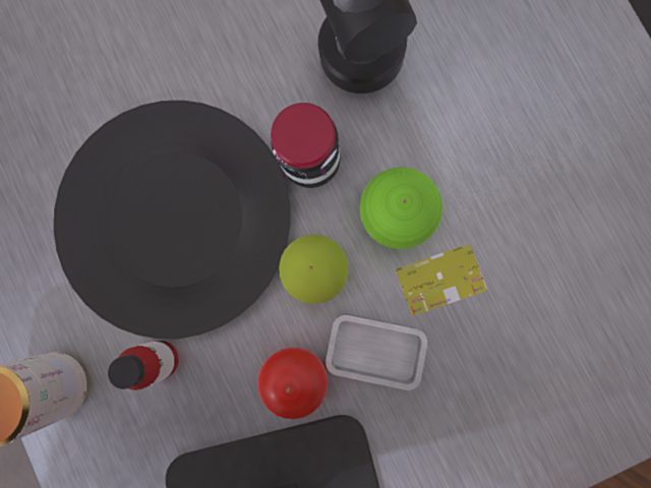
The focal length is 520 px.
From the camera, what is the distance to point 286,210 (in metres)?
0.563

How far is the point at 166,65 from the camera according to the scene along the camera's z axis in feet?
1.981

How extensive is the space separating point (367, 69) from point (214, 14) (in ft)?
0.655

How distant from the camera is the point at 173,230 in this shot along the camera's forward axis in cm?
58.2

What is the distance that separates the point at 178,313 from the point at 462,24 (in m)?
0.452

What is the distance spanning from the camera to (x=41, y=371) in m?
0.506

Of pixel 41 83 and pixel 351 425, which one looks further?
pixel 41 83

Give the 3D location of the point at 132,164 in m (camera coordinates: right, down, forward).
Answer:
(-0.218, -0.090, 0.590)

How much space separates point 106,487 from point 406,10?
57.1cm

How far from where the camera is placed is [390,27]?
46.7 centimetres

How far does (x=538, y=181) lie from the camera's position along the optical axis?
569 millimetres

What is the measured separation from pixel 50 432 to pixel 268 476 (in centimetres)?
24.7

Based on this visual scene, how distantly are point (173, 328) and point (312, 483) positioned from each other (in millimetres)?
219

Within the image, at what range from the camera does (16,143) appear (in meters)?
0.605

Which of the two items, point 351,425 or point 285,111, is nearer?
point 285,111

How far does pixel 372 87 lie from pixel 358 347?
28.3 cm

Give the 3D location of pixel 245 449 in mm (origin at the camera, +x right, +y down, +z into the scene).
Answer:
(-84, 218, 550)

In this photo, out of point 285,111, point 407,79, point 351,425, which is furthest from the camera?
point 407,79

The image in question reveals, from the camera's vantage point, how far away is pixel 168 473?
1.813 ft

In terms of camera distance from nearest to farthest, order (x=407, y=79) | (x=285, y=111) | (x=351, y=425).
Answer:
(x=285, y=111)
(x=351, y=425)
(x=407, y=79)

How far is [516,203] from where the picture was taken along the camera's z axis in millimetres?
568

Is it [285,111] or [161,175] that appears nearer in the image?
[285,111]

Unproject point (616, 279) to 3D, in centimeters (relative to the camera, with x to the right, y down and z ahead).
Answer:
(31.1, 3.7, 55.5)
